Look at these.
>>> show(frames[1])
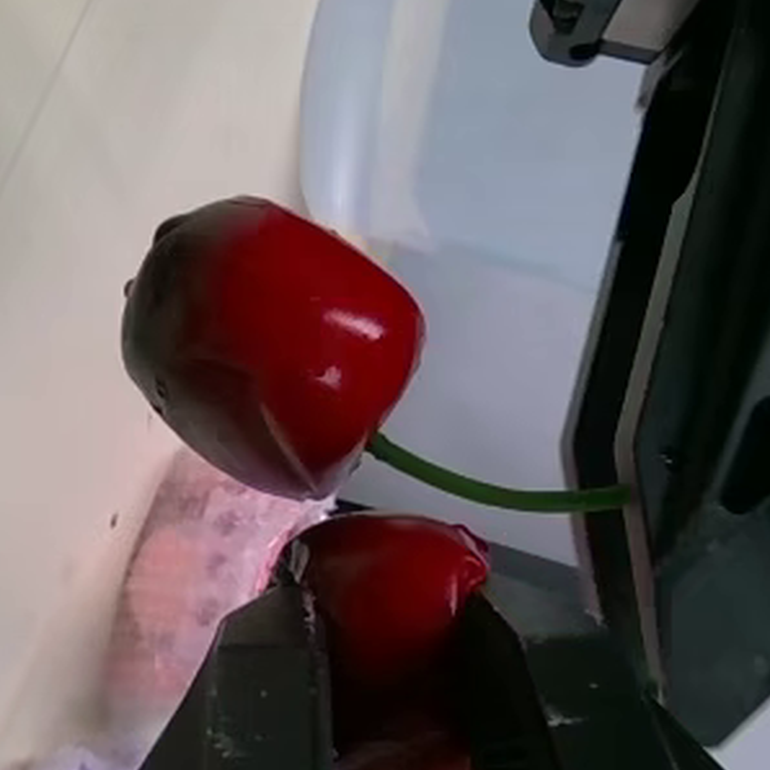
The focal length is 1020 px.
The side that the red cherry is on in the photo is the left.
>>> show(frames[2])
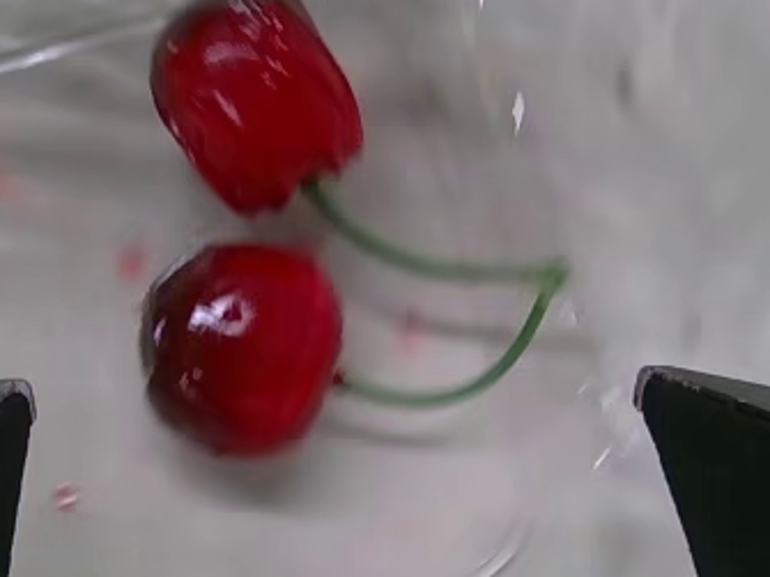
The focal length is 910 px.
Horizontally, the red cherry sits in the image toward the left.
